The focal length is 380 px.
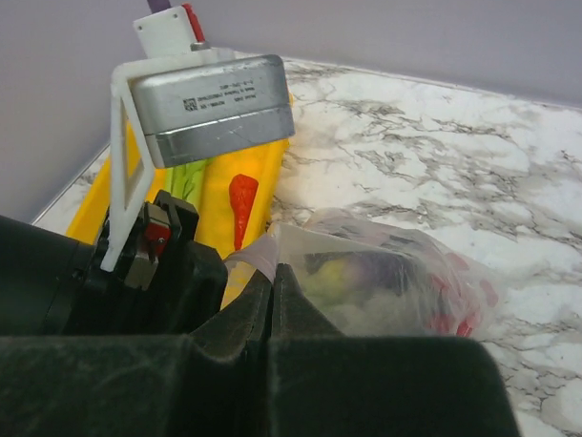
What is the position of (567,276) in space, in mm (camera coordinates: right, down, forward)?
(285, 60, 381)

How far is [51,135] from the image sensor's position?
602 millimetres

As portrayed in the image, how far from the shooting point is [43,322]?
112 millimetres

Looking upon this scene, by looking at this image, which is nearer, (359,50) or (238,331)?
(238,331)

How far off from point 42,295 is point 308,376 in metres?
0.115

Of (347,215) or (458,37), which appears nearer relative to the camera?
(347,215)

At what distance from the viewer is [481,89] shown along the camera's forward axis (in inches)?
21.79

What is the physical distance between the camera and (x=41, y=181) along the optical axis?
1.998 ft

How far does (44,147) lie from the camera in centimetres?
59.9

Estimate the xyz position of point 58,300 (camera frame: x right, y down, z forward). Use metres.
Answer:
(-0.073, 0.026, 0.117)

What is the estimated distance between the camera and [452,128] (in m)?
0.518

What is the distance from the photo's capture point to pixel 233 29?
27.64 inches

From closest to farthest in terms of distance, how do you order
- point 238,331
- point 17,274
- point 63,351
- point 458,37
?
1. point 63,351
2. point 238,331
3. point 17,274
4. point 458,37

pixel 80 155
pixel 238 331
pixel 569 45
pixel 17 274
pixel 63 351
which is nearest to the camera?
pixel 63 351

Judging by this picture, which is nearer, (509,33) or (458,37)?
(509,33)

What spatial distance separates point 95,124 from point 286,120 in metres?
0.659

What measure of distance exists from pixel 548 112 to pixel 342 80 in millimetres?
298

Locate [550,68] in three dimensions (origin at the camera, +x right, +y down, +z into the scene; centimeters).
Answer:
(34.1, -19.7, 48.9)

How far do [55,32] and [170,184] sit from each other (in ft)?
0.992

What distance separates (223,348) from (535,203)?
47.0 cm

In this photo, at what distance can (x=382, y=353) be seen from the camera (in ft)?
0.108

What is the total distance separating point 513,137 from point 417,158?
0.128 metres

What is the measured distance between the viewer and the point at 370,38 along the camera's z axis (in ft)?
1.909
